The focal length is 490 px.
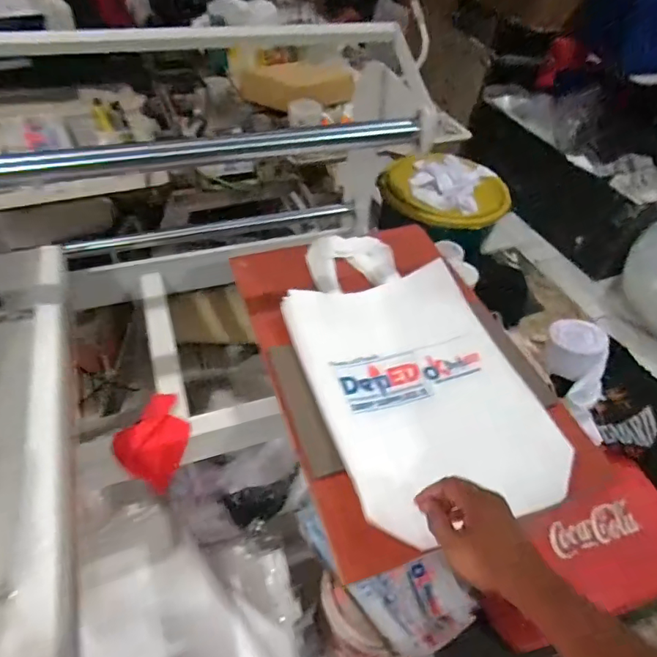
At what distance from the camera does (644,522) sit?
3.757 feet

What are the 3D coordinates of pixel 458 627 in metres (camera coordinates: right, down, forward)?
(0.222, 0.511, 0.839)

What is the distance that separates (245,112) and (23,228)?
0.746 meters

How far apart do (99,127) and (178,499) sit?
87.6 cm

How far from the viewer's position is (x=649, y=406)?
125.3 centimetres

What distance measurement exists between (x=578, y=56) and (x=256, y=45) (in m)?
1.635

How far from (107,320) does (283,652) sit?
0.994 meters

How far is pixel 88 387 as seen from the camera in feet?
4.584

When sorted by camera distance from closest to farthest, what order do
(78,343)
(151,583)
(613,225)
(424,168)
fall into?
(151,583)
(78,343)
(424,168)
(613,225)

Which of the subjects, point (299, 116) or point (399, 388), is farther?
point (299, 116)

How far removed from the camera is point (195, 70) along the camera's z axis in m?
1.578

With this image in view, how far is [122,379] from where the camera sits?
1.450 metres

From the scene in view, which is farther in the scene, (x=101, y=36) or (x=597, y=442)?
(x=101, y=36)

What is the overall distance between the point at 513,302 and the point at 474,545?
1.284 meters

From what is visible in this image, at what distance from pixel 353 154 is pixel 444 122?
61.9 centimetres

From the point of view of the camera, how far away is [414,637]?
822 millimetres

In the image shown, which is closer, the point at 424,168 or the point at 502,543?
the point at 502,543

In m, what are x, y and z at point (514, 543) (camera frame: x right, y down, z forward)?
(0.178, 0.206, 0.468)

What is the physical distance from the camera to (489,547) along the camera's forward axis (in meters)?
0.467

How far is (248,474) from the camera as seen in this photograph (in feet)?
3.916

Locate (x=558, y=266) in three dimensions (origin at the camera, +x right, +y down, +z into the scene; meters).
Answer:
(1.135, -0.307, 2.421)

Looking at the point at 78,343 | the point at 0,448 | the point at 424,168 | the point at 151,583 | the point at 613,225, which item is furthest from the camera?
the point at 613,225

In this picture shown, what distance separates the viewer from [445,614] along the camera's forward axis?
2.810ft
